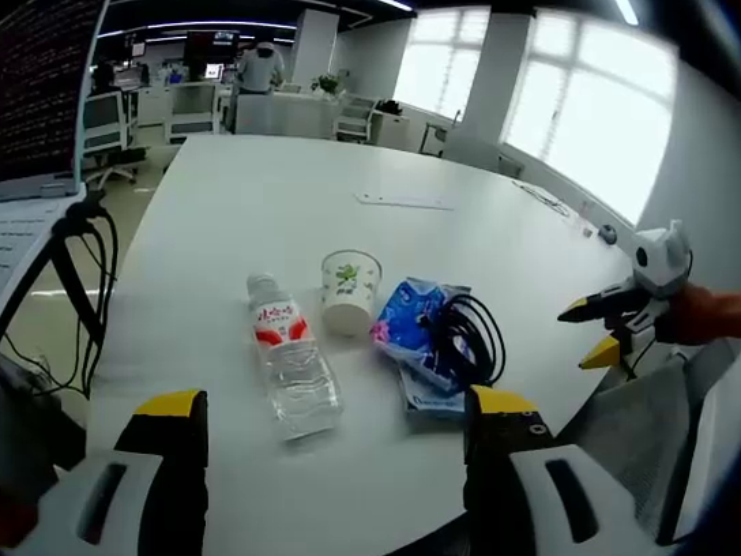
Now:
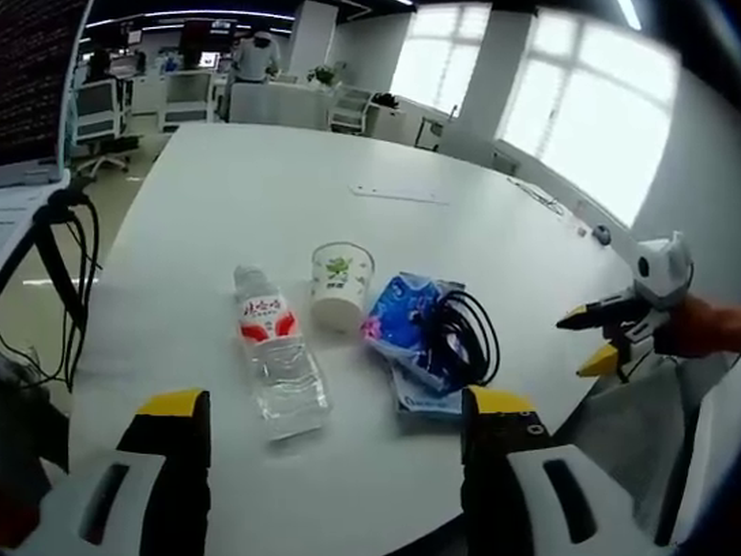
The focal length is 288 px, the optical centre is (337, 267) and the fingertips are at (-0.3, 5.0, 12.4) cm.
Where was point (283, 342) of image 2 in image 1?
[296, 345]
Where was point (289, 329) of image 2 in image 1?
[301, 333]
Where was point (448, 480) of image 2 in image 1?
[455, 477]
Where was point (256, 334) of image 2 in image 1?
[270, 339]
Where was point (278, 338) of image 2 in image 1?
[291, 342]
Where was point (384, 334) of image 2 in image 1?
[393, 337]
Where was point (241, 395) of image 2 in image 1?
[256, 397]
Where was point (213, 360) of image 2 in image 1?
[227, 365]
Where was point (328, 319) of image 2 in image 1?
[339, 325]
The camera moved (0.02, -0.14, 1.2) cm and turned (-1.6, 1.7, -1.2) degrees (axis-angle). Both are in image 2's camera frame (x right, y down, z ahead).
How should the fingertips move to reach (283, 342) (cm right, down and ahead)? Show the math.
Same point in image 1: (296, 345)
Lens distortion: small
Corrected for the turn = (296, 345) rotated by (1.6, -1.7, 1.2) degrees = (286, 336)
Disparity in y = 336 - 342 = -6 px, too small to triangulate
Depth: about 21.4 cm
Right of the camera: about -4.1 cm
Down from the camera: about 5.7 cm
Offset = (right, down, depth) - fingertips = (-4.1, 5.7, 21.4) - (-0.3, 5.0, 12.4) = (-3.8, 0.7, 9.0) cm
Is that point where the fingertips would close? no
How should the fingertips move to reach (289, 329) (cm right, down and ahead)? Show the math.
Same point in image 1: (301, 333)
Lens distortion: small
Corrected for the turn = (301, 333) rotated by (1.6, -1.7, 1.2) degrees = (291, 324)
Disparity in y = 324 - 329 = -5 px, too small to triangulate
Depth: about 22.3 cm
Right of the camera = (x - centre x) * depth / focal length = (289 - 337) * 22.3 / 288 = -3.7 cm
Down from the camera = (y - centre y) * depth / focal length = (329 - 267) * 22.3 / 288 = 4.8 cm
Offset = (right, down, depth) - fingertips = (-3.7, 4.8, 22.3) - (-0.3, 5.0, 12.4) = (-3.4, -0.2, 9.9) cm
Is that point where the fingertips would close? no
